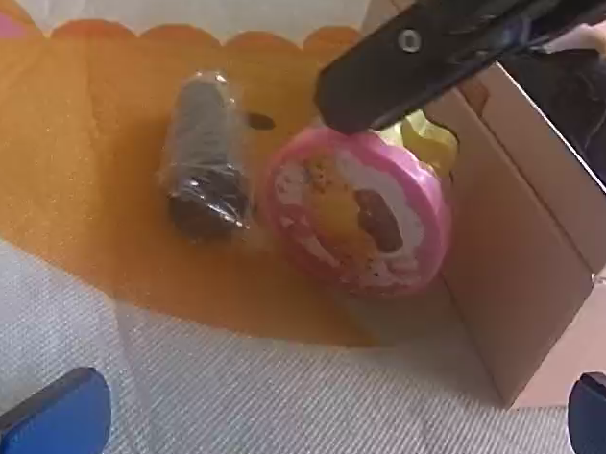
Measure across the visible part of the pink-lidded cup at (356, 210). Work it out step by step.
Real span: about 5.3 cm
Edges: (262, 199), (450, 222)
Apparent span = sqrt((450 - 262)^2 + (222 - 199)^2) = 189 px
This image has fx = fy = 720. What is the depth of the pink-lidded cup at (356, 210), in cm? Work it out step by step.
Depth = focal length * real span / apparent span = 720 * 5.3 / 189 = 20.2 cm
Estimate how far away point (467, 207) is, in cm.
23.0
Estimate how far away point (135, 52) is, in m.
0.309
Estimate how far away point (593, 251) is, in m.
0.173
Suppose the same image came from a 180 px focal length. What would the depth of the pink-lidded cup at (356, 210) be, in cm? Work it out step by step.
Depth = focal length * real span / apparent span = 180 * 5.3 / 189 = 5.0 cm
